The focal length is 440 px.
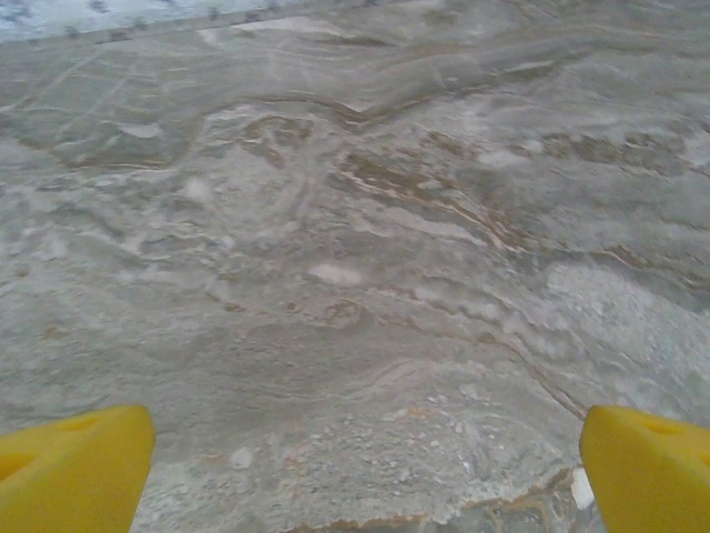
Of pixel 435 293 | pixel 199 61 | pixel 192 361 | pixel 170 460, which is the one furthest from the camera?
pixel 199 61

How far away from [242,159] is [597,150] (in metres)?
0.27

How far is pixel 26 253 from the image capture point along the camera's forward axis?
10.25 inches

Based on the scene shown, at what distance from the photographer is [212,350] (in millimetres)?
243

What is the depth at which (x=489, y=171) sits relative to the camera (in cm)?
31.8

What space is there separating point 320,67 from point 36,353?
283mm

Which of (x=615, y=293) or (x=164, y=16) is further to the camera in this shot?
(x=164, y=16)

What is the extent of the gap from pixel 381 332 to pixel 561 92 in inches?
10.52

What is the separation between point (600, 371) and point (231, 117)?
30.2 centimetres

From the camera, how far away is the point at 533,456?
23.0 cm

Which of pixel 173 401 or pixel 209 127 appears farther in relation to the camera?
pixel 209 127

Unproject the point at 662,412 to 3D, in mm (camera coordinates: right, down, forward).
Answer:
(173, 83, 246)

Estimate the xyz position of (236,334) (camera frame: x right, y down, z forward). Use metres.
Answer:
(-0.070, 0.038, 0.248)

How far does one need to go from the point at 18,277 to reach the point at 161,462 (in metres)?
0.14

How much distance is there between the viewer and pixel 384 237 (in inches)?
11.24

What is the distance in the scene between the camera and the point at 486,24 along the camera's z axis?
0.40 m

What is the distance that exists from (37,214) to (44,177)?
30mm

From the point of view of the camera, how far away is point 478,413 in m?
0.24

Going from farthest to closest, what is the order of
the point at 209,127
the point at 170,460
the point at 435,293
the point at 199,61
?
the point at 199,61, the point at 209,127, the point at 435,293, the point at 170,460

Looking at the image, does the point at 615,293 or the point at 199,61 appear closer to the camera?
the point at 615,293

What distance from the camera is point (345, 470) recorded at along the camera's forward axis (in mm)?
220

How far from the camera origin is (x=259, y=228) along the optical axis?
0.922 feet

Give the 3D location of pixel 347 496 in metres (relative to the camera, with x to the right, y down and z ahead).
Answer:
(-0.006, 0.114, 0.215)
